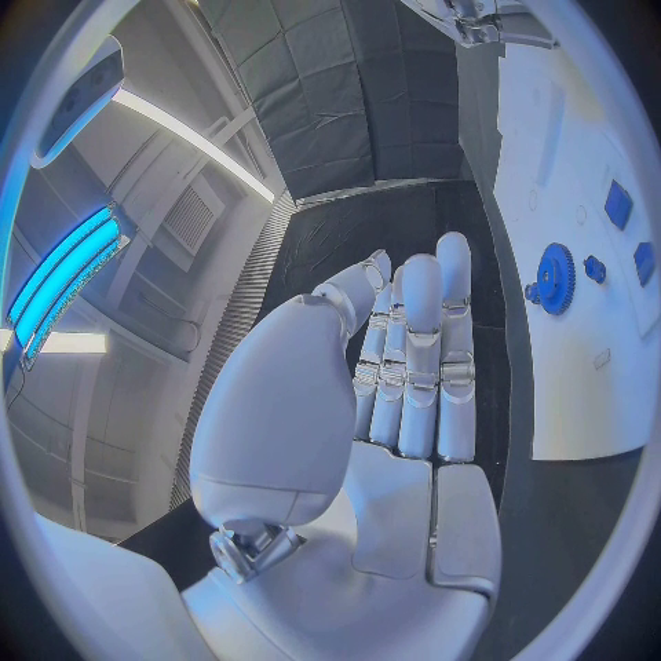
[request] How far does the camera sit from the point at column 168, row 305 in metres?
[reply] Around 1.30 m
[request] Tell me how much more distant the point at column 256, row 170 is than the point at column 313, row 238. Report lengths in metres.
[reply] Around 0.99 m
[request] How far is it from the point at column 245, row 278 over to the point at column 427, row 190 in metres?
[reply] Around 1.37 m
